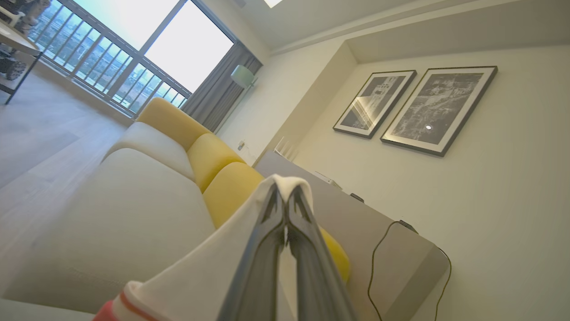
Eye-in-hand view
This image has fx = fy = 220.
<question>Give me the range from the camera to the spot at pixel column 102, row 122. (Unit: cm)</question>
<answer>259.3</answer>
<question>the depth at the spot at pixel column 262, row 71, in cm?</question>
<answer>367.8</answer>
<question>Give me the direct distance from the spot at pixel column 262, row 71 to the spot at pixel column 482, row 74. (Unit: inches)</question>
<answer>117.1</answer>
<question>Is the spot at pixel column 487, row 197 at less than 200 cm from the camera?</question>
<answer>Yep.</answer>
